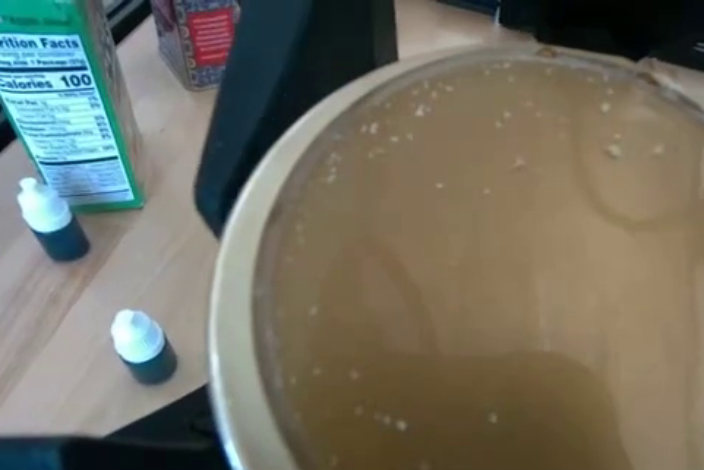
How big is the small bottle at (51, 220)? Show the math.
Actual span ≈ 4.8 cm
Endpoints: (23, 179), (77, 258)
Span in pixels = √((77 - 23)² + (258 - 179)²) = 96 px
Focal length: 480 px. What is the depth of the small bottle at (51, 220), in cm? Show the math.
Distance from the camera = focal length · actual span / span in pixels = 480 · 4.8 / 96 = 24.0 cm
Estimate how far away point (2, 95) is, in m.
0.201
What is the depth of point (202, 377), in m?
0.224
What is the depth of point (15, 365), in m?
0.211
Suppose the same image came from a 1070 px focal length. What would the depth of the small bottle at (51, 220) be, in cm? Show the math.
Distance from the camera = focal length · actual span / span in pixels = 1070 · 4.8 / 96 = 53.5 cm
